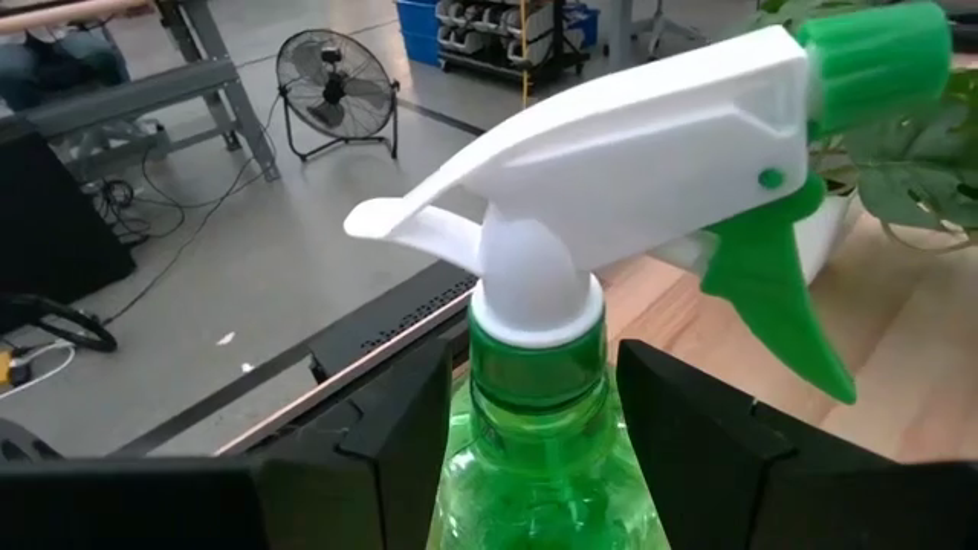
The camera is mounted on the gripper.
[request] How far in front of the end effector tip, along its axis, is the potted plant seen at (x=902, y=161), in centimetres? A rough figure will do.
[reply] 8
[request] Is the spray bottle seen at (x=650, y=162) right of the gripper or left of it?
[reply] right
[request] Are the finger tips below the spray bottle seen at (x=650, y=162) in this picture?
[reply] yes
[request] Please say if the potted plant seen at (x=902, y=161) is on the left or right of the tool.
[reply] right
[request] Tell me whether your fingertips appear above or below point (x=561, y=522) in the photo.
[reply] above
